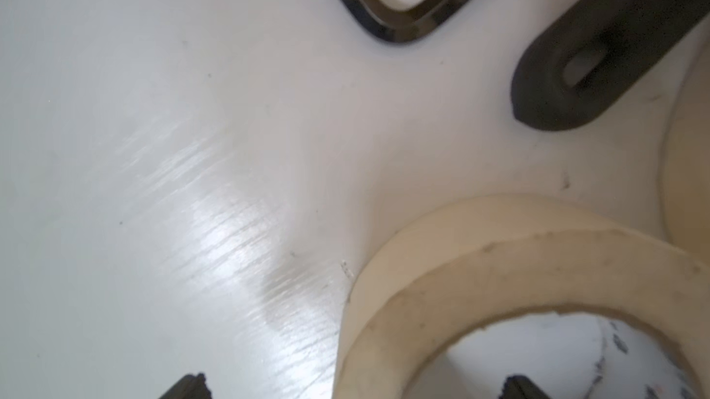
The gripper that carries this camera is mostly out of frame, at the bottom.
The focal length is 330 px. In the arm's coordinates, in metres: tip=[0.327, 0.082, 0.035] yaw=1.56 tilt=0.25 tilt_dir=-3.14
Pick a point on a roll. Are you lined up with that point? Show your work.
Roll: at (491, 260)
Where the gripper would land: (355, 390)
Offset right in the picture ~ 0.032 m
Offset up in the picture ~ 0.041 m
Picture right, in the arm's axes = (cos(yaw), sin(yaw)) = (cos(1.56), sin(1.56)) = (0.011, 1.000)
Picture up, in the arm's axes = (-sin(yaw), cos(yaw)) = (-1.000, 0.011)
Move = offset right * picture right + offset up * picture up = 0.032 * (0.011, 1.000) + 0.041 * (-1.000, 0.011) = (-0.041, 0.032) m
Goal = tip + move = (0.327, 0.082) + (-0.041, 0.032) = (0.286, 0.114) m
Length of the move = sqrt((-0.041)**2 + 0.032**2) = 0.052 m
Lined up (within 0.02 m)? 0.052 >= 0.02, so no
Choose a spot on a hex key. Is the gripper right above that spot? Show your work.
Hex key: at (397, 27)
Where the gripper would land: (355, 390)
Offset right in the picture ~ 0.013 m
Offset up in the picture ~ 0.095 m
Picture right, in the arm's axes = (cos(yaw), sin(yaw)) = (cos(1.56), sin(1.56)) = (0.011, 1.000)
Picture up, in the arm's axes = (-sin(yaw), cos(yaw)) = (-1.000, 0.011)
Move = offset right * picture right + offset up * picture up = 0.013 * (0.011, 1.000) + 0.095 * (-1.000, 0.011) = (-0.095, 0.014) m
Goal = tip + move = (0.327, 0.082) + (-0.095, 0.014) = (0.232, 0.096) m
Length of the move = sqrt((-0.095)**2 + 0.014**2) = 0.096 m
Lined up (within 0.02 m)? 0.096 >= 0.02, so no
